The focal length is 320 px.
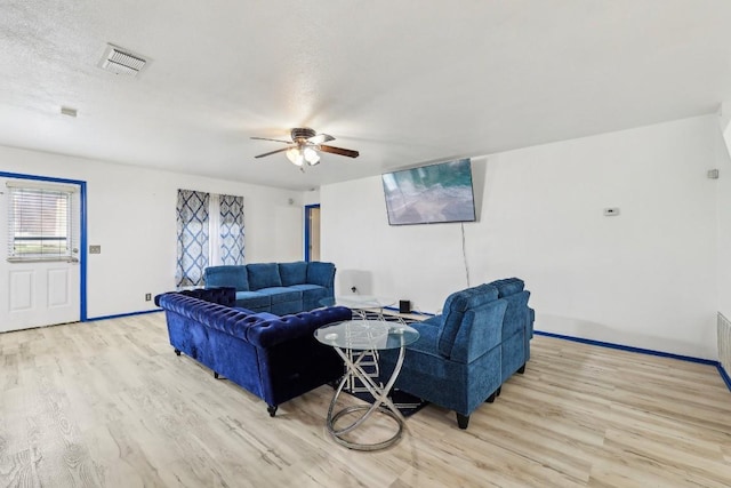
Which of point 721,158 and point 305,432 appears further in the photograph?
point 721,158

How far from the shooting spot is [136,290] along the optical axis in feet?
17.5

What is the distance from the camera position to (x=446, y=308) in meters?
2.26

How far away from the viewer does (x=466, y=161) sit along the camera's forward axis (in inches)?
179

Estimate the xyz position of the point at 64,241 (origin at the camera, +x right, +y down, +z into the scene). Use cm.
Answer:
(-441, -3, 475)

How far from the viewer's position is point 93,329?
445 cm

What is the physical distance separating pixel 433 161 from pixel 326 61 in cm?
315

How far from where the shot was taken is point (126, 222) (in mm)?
5230

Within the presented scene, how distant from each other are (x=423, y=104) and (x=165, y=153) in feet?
12.1

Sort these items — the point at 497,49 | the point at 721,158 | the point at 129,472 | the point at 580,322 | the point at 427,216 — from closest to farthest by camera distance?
the point at 129,472 → the point at 497,49 → the point at 721,158 → the point at 580,322 → the point at 427,216

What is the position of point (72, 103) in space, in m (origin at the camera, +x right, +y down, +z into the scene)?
(-2.62, -1.26, 2.90)

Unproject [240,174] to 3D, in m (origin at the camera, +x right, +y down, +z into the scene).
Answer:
(-2.27, -1.27, 5.89)

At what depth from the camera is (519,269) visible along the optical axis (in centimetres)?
441

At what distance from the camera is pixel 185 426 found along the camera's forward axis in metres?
2.18

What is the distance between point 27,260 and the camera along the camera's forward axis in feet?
14.5

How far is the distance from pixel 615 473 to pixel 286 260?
22.1ft

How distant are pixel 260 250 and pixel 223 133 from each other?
3.74m

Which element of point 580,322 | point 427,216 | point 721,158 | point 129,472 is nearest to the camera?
point 129,472

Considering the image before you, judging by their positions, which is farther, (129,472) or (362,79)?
(362,79)

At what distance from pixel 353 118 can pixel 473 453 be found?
295 cm

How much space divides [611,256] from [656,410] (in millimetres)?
1863

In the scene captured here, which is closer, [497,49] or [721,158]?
[497,49]

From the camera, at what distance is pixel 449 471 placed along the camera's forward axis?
1761mm
